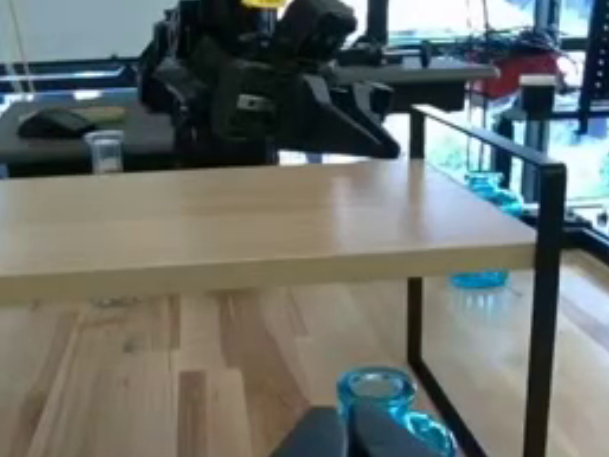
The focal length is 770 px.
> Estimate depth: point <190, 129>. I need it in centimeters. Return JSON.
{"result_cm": 69.3}
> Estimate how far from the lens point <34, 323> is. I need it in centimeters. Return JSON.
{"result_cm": 61.8}
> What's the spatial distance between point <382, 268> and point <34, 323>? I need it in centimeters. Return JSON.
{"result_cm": 39.8}
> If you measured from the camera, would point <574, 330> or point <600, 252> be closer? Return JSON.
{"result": "point <574, 330>"}
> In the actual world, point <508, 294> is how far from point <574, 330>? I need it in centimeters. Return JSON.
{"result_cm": 8.6}
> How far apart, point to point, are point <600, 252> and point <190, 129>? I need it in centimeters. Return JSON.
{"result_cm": 41.2}
